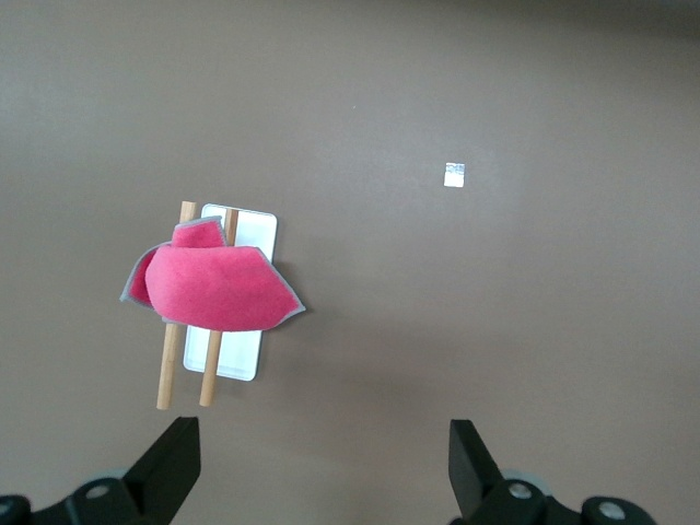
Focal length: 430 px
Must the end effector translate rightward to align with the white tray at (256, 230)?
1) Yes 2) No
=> 2)
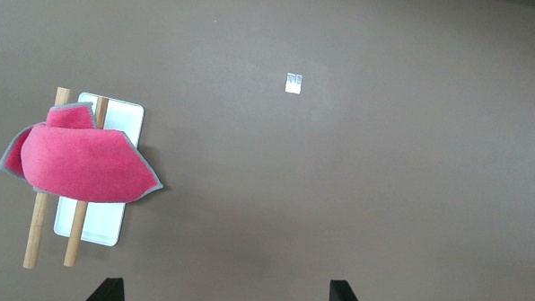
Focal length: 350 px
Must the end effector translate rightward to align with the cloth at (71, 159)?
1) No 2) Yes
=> 1)
